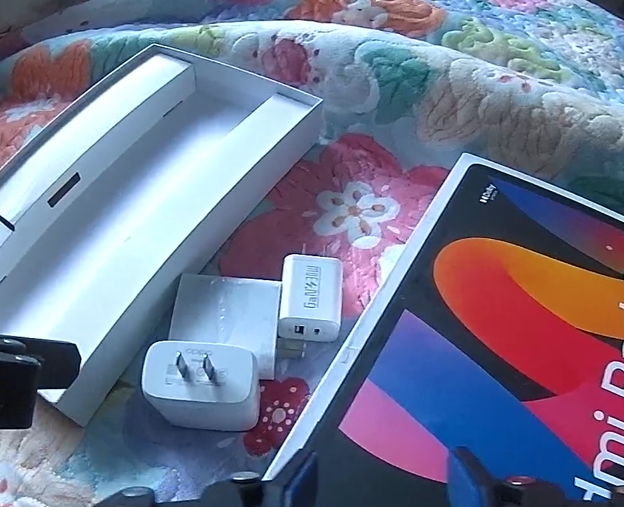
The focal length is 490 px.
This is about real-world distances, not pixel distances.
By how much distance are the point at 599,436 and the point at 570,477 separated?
26 mm

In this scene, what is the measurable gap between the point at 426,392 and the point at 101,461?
0.168 m

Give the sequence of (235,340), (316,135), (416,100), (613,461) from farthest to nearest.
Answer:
(316,135)
(416,100)
(235,340)
(613,461)

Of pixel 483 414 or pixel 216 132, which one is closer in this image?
pixel 483 414

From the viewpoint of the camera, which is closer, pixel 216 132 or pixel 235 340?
pixel 235 340

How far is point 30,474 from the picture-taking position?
0.705 ft

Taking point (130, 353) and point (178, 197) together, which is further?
point (178, 197)

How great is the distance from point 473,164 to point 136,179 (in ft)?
0.761

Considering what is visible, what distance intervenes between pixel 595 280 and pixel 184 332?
0.226 metres

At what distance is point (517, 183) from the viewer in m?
0.296

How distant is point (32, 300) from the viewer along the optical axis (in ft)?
0.929

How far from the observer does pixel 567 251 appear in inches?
10.17

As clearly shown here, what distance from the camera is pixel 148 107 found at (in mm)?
358

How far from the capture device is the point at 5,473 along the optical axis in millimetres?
214

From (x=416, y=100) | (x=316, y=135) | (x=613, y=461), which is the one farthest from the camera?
(x=316, y=135)

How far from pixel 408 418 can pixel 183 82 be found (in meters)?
0.313

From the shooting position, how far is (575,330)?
224mm

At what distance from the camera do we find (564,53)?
0.507m

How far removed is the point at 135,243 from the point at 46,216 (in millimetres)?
96

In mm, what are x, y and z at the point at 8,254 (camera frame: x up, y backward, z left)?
(9, -291, 205)

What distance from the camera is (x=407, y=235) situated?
0.321m

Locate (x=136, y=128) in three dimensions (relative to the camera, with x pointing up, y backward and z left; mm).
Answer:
(99, -359, 135)

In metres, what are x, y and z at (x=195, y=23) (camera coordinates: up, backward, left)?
(0.260, -0.504, 0.134)
